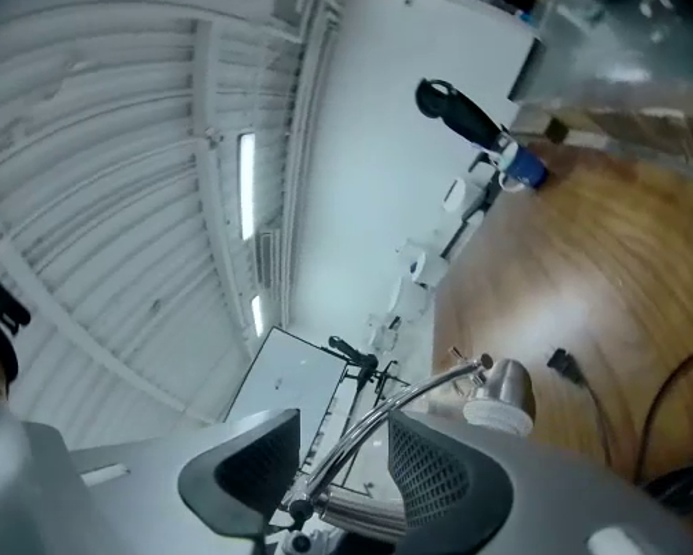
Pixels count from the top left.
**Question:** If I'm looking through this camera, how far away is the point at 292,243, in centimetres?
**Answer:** Roughly 345.2 centimetres.

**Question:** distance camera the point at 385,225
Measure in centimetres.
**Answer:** Roughly 290.4 centimetres.

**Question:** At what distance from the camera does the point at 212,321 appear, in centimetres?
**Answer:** Roughly 263.4 centimetres.

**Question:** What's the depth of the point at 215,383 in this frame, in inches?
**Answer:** Roughly 121.1 inches.

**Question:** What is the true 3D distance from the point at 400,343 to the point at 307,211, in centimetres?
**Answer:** Roughly 256.1 centimetres.

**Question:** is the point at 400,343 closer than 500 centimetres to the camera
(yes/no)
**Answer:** Yes.

